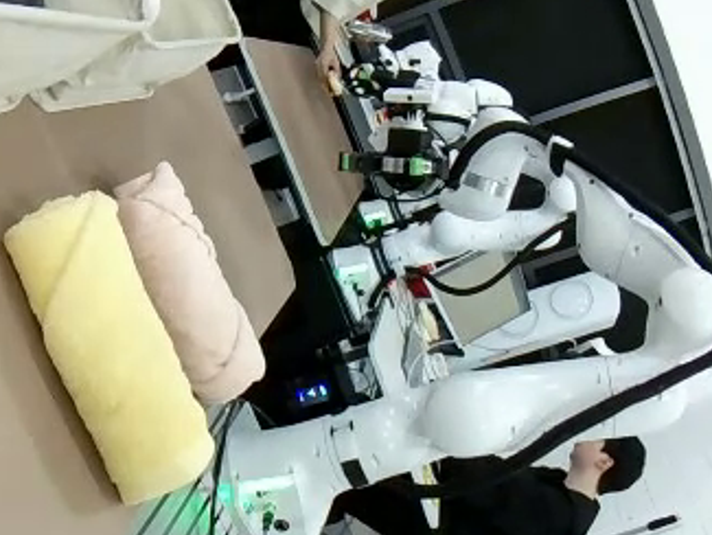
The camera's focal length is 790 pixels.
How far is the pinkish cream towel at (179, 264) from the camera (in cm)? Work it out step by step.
Physical span ≈ 21.2 cm
Opposite edges: (139, 175), (239, 395)
Span in the image = sqrt((239 - 139)^2 + (395 - 175)^2) = 242 px
Distance from the camera = focal length * physical span / span in the image = 790 * 21.2 / 242 = 69.2 cm
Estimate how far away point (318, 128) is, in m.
2.348
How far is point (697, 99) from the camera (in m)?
3.592
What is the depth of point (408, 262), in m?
2.045
